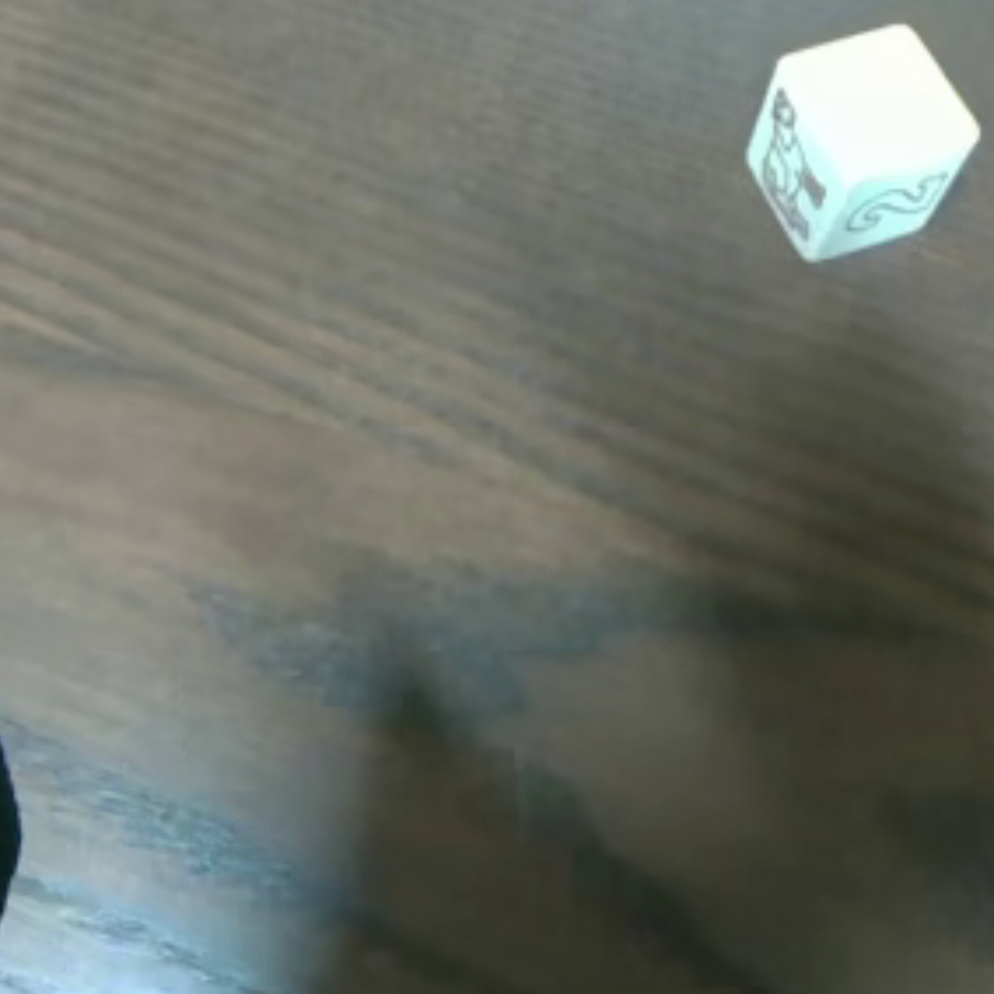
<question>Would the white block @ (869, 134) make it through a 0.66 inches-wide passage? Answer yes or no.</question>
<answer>no</answer>
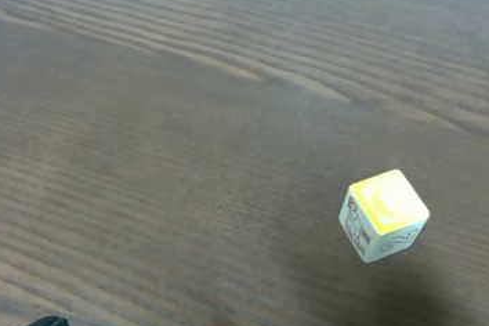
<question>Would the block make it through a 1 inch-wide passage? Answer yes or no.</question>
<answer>no</answer>
